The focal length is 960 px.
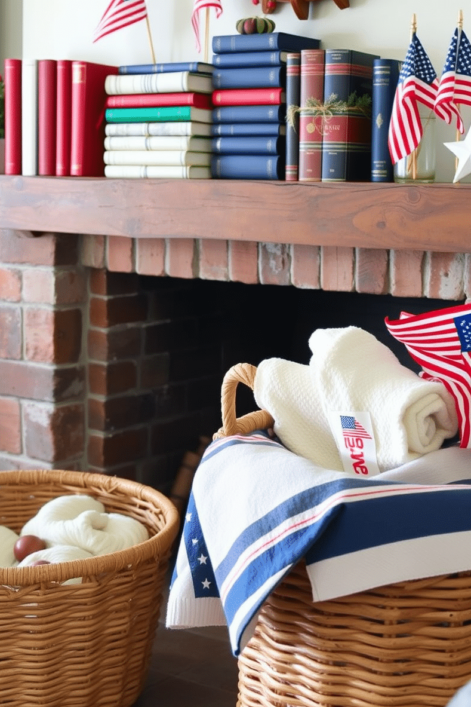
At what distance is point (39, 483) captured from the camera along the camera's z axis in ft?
6.27

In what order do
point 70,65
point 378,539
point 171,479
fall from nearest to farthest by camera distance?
point 378,539 < point 70,65 < point 171,479

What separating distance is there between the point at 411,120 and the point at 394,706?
0.99 m

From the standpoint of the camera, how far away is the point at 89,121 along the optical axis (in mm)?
2065

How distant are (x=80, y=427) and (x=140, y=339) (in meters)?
0.25

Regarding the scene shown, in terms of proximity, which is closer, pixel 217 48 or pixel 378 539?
pixel 378 539

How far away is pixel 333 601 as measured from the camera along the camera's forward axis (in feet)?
3.32

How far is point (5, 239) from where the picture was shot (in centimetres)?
227

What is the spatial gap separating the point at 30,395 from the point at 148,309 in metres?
0.35

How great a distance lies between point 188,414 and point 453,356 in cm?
142

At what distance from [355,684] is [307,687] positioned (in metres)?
0.06

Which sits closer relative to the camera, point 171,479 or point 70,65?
point 70,65

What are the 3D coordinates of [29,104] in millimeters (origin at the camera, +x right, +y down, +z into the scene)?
(-459, -554, 2118)

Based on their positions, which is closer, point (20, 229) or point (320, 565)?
point (320, 565)

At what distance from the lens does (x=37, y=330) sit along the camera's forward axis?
222 centimetres

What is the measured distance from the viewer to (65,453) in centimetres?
225

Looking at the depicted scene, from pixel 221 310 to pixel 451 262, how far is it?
996mm

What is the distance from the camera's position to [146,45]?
7.02ft

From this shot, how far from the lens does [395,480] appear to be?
1096mm

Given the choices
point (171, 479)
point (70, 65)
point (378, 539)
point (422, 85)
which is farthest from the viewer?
point (171, 479)

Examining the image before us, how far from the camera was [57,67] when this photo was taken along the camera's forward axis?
2078 millimetres

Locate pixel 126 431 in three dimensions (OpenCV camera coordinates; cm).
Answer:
(-26, 19, 234)

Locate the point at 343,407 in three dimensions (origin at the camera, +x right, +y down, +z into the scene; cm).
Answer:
(13, 7, 117)
